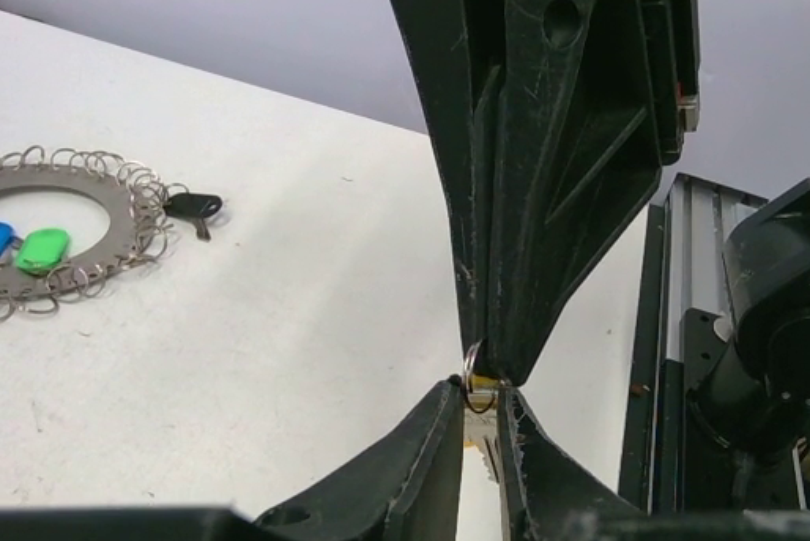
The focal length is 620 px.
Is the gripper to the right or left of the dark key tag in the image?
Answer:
Right.
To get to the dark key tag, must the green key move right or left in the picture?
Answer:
Right.
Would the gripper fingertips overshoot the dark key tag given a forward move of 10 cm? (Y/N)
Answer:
N.
